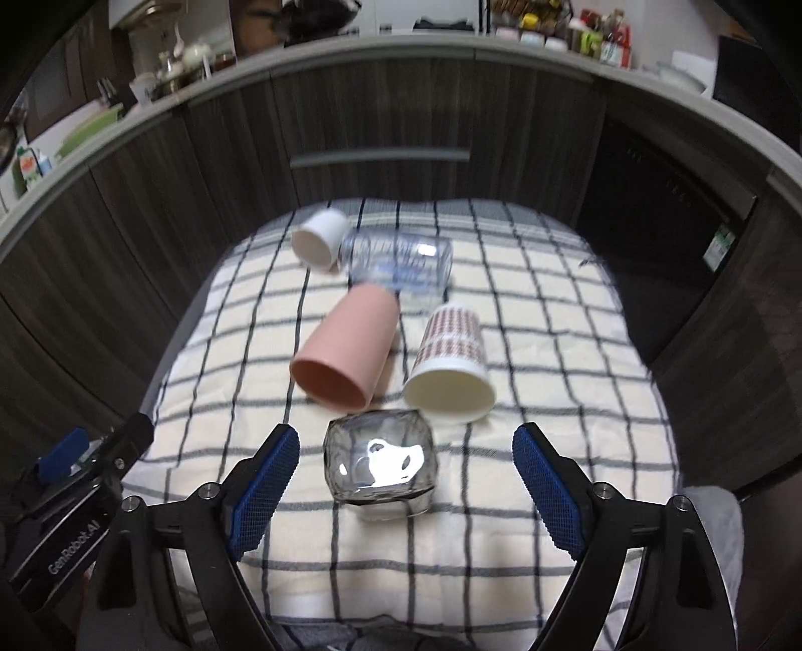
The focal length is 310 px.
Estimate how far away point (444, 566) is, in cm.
18.8
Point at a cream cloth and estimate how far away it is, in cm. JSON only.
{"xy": [311, 546], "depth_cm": 19.7}
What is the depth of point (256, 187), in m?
0.914
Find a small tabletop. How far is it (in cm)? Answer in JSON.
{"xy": [493, 551], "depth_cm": 19.2}
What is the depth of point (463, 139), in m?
0.758
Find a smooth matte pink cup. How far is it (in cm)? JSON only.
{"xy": [344, 351], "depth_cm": 23.0}
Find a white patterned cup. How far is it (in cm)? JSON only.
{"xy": [451, 361], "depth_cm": 21.8}
